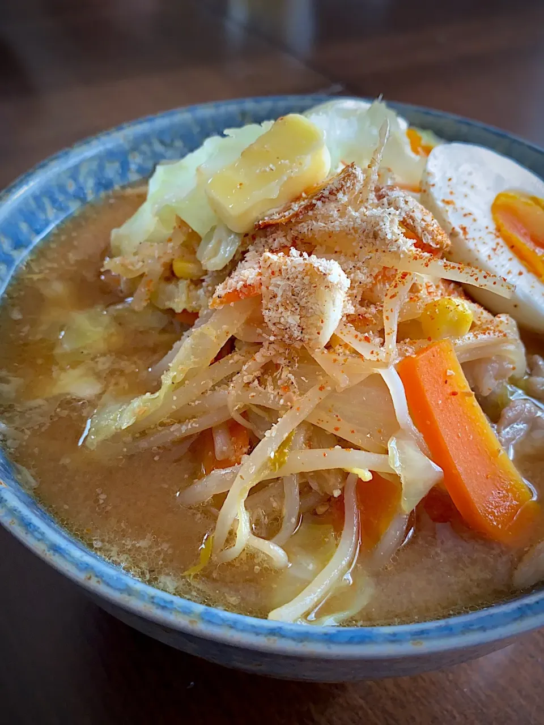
> how wide would u say the orange carrot piece @ x=466, y=446 is
Approx. 1.4cm.
> What is the longest measurement of the melting butter pat?
Approx. 3.3cm.
> Tell me how long the orange carrot piece @ x=466, y=446 is, end to end.
Approx. 4.7cm.
> depth of the orange carrot piece @ x=466, y=446
Approx. 21.4cm.
